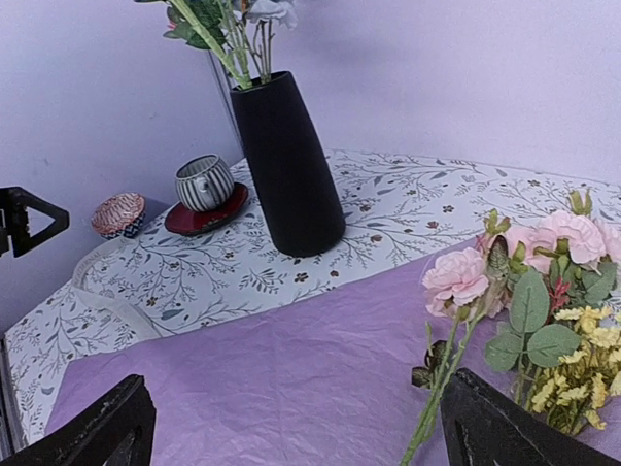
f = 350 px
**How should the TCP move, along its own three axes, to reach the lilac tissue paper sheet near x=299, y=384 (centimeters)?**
0.5 cm to the right, 16.5 cm down and 13.1 cm forward.

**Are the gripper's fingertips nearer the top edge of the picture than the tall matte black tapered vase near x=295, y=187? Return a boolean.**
False.

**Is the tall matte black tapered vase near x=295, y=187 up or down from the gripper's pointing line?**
Down.

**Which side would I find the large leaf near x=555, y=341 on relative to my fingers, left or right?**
Right.

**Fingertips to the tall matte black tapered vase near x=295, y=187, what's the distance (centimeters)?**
30.1 cm.

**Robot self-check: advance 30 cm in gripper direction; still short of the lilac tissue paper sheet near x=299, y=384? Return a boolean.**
False

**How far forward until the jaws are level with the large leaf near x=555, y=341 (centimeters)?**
7.0 cm.

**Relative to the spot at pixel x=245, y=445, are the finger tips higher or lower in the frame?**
Higher.

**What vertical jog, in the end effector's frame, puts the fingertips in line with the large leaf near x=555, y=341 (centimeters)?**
7.3 cm down.

